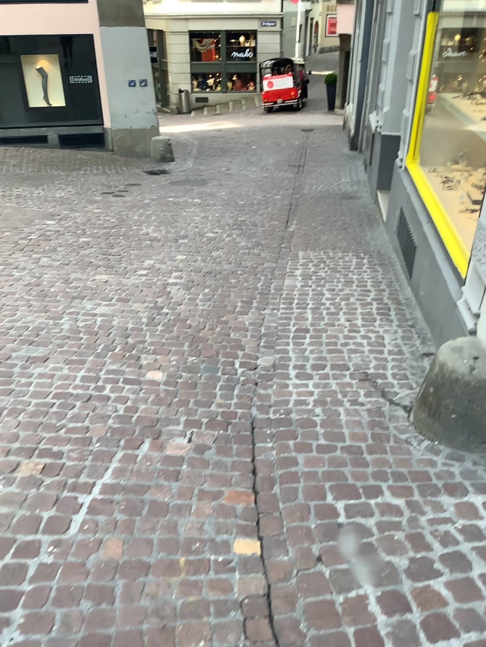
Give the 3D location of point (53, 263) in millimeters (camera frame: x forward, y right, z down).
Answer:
(4895, -1713, -487)

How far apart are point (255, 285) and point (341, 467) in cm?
236

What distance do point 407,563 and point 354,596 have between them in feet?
0.76

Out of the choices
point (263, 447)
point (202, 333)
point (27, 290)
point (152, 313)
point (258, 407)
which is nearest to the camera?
point (263, 447)

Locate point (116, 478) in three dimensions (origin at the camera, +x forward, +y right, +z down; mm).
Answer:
(2236, -520, 669)

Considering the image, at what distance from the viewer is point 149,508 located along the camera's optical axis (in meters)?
2.08

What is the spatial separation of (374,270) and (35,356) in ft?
9.54

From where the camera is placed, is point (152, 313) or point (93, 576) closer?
point (93, 576)

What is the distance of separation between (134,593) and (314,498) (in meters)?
0.78

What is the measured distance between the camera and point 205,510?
2.08m

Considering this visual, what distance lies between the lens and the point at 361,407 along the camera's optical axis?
276 cm

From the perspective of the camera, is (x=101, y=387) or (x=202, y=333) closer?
(x=101, y=387)

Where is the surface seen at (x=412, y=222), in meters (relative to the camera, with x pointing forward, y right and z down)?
(4.50, 1.42, -0.79)

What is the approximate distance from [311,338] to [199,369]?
81 centimetres

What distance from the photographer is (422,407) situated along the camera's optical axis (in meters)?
2.53

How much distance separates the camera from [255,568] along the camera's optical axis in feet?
5.97

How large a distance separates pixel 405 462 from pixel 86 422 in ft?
4.88

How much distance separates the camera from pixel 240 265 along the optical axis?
493 cm

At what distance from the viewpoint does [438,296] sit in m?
3.38

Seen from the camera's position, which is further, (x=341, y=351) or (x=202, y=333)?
(x=202, y=333)

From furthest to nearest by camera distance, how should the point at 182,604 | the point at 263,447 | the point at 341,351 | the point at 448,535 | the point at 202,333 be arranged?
the point at 202,333 > the point at 341,351 > the point at 263,447 > the point at 448,535 > the point at 182,604

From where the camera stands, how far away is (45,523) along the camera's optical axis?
198cm

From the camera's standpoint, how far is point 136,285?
4.43 metres
